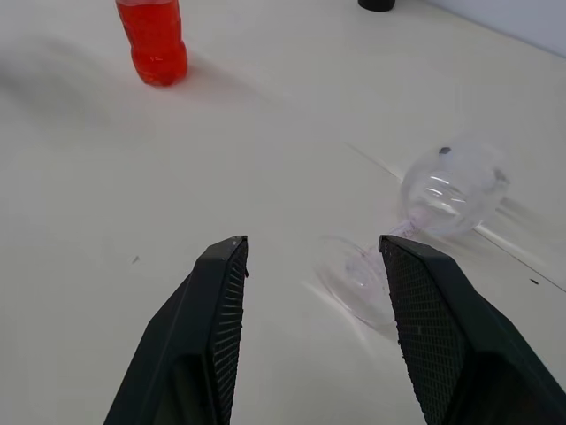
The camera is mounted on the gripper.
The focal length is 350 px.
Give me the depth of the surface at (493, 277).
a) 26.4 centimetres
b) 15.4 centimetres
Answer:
a
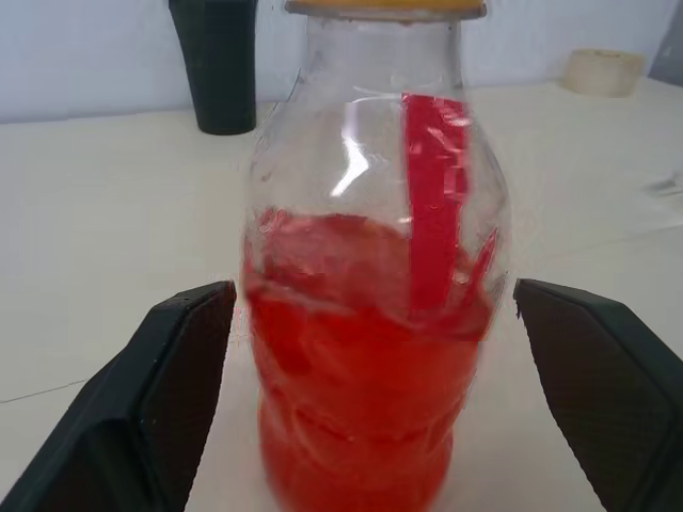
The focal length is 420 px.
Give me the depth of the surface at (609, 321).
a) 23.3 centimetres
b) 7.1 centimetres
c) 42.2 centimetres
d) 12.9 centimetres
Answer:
b
